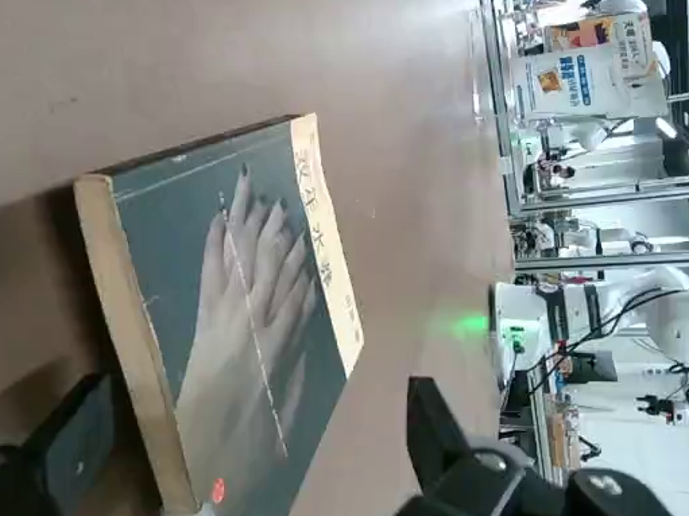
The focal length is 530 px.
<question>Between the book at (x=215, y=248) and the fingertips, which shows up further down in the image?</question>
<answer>The fingertips are further down in the image.</answer>
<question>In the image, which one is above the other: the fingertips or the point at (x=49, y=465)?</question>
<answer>The fingertips appear above the point at (x=49, y=465) in the image.</answer>
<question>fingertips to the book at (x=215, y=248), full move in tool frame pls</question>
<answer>The move is 2.1 centimeters to the left, 3.3 centimeters up and 4.6 centimeters forward.</answer>
